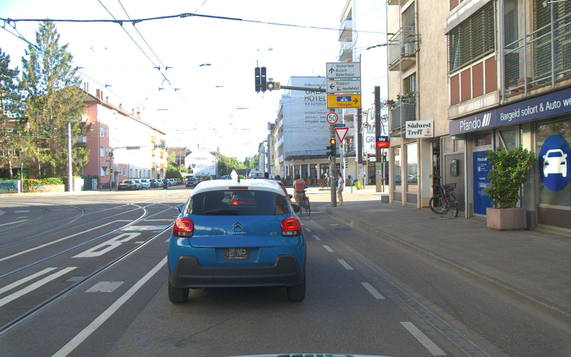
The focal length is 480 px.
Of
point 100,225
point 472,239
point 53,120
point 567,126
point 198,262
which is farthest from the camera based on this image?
point 53,120

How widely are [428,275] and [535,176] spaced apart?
567 centimetres

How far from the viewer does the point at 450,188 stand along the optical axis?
50.3 ft

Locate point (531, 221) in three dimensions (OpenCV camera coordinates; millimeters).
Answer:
(5839, 1064, 11607)

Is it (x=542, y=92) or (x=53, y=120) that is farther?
(x=53, y=120)

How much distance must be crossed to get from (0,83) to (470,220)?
198 ft

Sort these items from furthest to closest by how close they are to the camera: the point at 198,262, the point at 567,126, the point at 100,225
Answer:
the point at 100,225, the point at 567,126, the point at 198,262

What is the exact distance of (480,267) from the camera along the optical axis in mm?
7474

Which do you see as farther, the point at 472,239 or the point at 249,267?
the point at 472,239

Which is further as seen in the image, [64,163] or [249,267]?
[64,163]

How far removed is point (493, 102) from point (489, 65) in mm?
979

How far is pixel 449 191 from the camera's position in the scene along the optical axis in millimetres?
15613

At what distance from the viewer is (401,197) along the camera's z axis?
22075 millimetres

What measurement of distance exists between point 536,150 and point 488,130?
246 centimetres

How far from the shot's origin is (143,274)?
768 cm

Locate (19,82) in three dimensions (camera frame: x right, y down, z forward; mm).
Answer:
(-32006, -10532, 56784)

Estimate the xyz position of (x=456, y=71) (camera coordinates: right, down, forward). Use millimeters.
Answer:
(4962, -2970, 14347)

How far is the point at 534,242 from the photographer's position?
939 centimetres

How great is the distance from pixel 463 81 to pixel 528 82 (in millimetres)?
3485

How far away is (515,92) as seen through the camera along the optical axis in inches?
439

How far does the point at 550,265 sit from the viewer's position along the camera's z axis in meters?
7.26

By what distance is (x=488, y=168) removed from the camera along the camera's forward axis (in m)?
13.9

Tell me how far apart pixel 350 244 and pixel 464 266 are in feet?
12.8
